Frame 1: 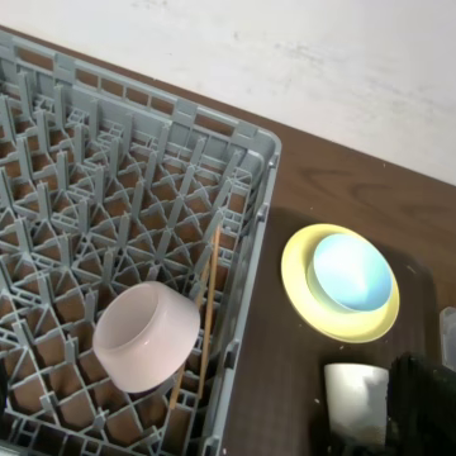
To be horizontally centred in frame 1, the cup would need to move left.
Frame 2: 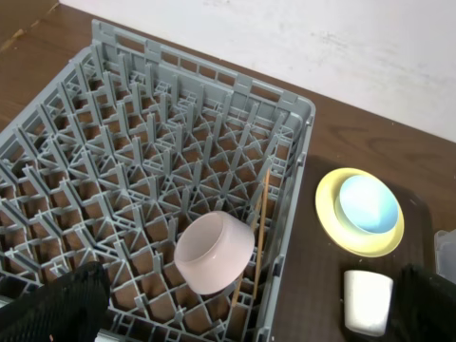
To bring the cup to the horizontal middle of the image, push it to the left.
